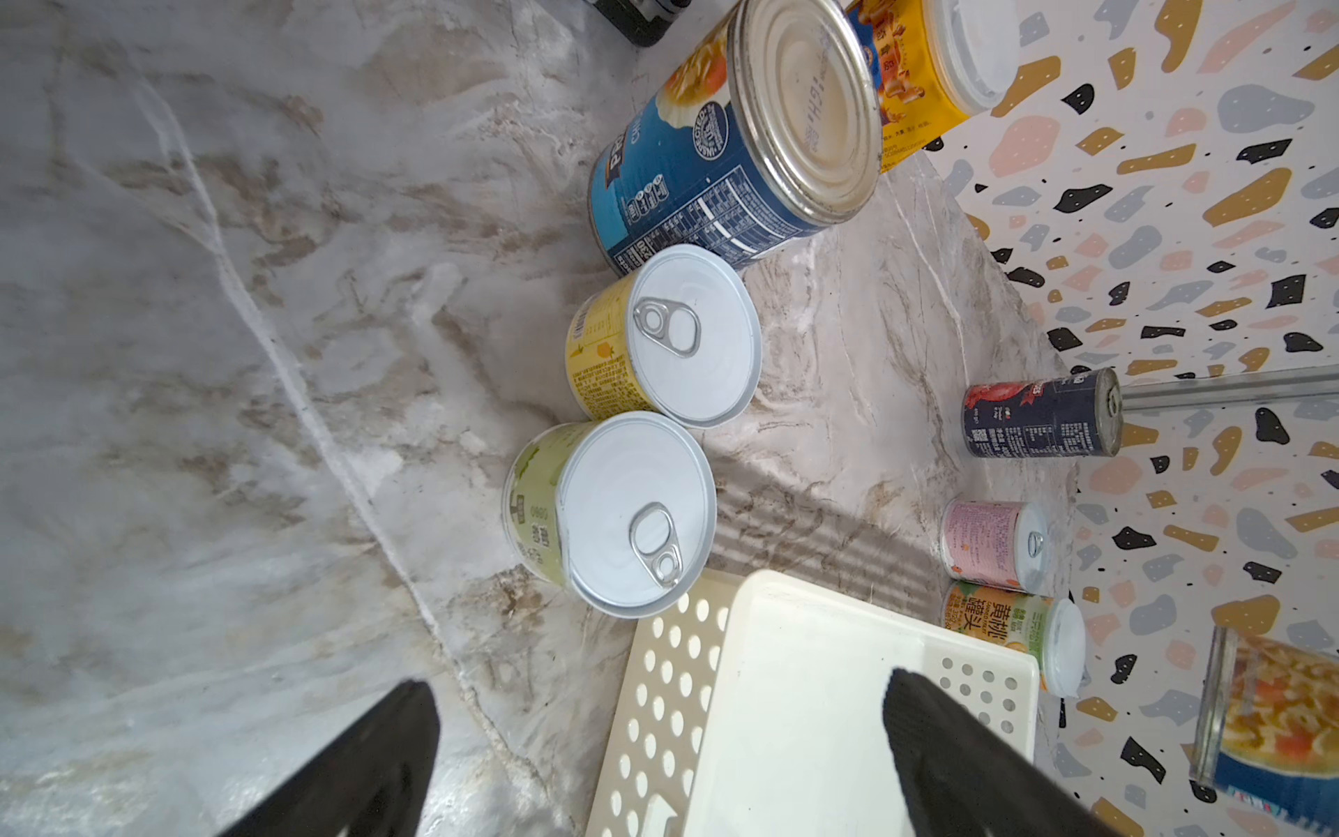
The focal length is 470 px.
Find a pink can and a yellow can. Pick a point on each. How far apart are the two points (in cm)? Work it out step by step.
Pink can: at (992, 536), depth ≈ 41.3 cm
Yellow can: at (667, 333), depth ≈ 19.4 cm
Gap in the image plane ≈ 31.4 cm
Depth gap = 41.3 − 19.4 = 21.9 cm
Straight-line distance = √(gap in the image plane² + depth gap²) = √(31.4² + 21.9²) = 38.3 cm
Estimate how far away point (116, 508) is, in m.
0.145
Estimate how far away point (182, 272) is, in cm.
15.5
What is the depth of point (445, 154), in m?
0.204
